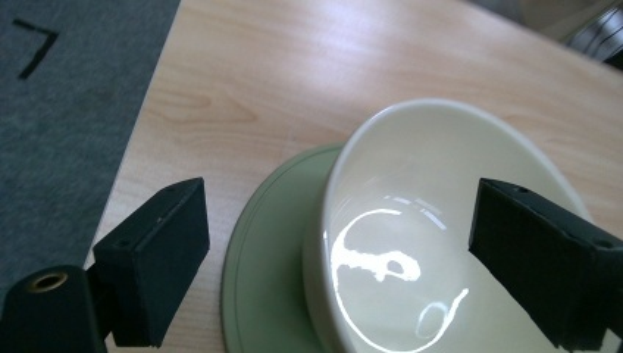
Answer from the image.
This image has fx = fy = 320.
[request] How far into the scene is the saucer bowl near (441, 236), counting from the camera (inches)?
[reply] I'd say 6.7 in.
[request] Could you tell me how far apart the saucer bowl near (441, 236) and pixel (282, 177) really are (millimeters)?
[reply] Approximately 90 mm.
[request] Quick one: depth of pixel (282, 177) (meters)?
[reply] 0.160 m, roughly.
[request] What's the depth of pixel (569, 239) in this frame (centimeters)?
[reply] 6.4 cm or so.
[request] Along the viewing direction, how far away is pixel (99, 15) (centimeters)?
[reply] I'd say 85.0 cm.
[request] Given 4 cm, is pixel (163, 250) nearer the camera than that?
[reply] no
